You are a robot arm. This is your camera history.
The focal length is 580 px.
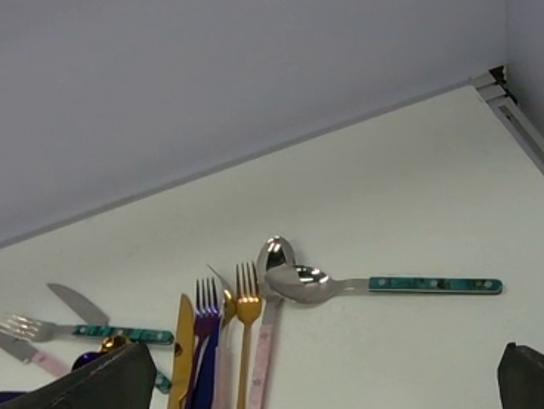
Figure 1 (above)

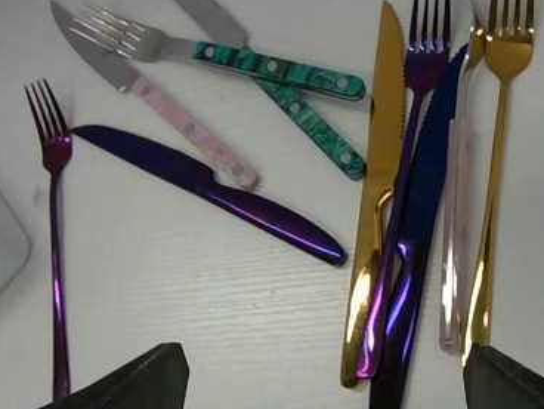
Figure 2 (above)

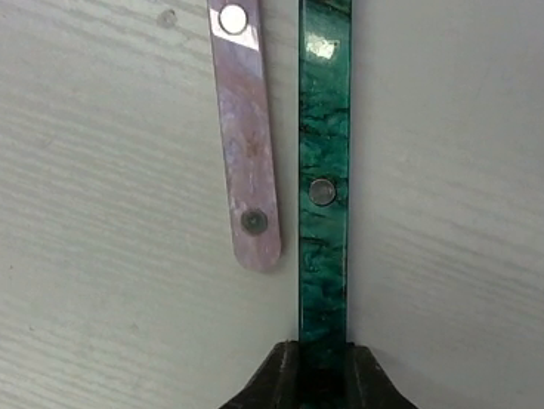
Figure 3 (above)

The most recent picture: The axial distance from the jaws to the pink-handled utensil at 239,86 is four centimetres.
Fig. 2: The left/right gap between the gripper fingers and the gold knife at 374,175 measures three centimetres to the right.
